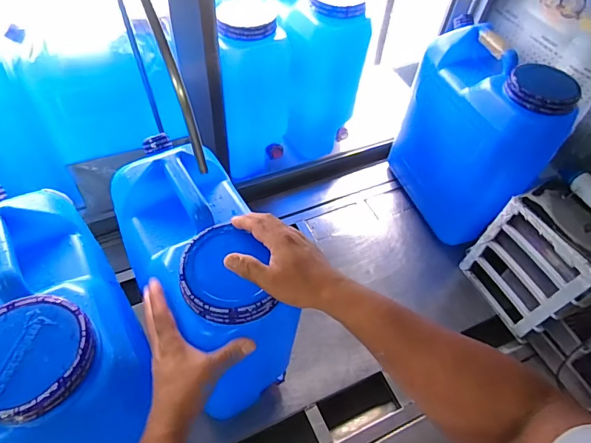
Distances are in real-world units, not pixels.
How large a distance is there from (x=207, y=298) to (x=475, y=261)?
678mm

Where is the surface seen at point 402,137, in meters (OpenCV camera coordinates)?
(0.260, -0.205, 1.024)

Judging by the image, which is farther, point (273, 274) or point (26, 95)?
point (26, 95)

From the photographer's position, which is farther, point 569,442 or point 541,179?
point 541,179

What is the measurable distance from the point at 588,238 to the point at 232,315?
2.172ft

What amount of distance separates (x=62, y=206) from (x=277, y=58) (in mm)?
532

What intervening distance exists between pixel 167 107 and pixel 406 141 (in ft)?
1.794

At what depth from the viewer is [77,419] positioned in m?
0.461

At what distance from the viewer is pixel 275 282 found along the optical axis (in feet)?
1.416

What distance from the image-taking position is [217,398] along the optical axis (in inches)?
28.30

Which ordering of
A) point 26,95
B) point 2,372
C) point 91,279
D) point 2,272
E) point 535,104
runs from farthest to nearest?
point 26,95, point 535,104, point 91,279, point 2,272, point 2,372

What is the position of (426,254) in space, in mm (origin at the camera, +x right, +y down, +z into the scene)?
(310, 78, 992)

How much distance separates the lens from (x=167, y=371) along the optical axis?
1.473 ft

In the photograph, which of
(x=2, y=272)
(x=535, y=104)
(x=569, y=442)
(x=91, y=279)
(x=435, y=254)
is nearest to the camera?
(x=569, y=442)

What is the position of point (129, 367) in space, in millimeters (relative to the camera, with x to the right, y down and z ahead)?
(-181, 159, 459)

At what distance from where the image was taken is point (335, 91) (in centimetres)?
103.0

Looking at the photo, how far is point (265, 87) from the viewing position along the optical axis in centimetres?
92.3

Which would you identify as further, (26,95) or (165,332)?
(26,95)

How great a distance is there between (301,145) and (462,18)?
1.513 feet

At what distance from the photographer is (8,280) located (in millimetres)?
449

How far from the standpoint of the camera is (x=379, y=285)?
0.950 metres

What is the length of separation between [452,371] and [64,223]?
494mm

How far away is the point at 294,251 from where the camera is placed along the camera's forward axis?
44.1cm
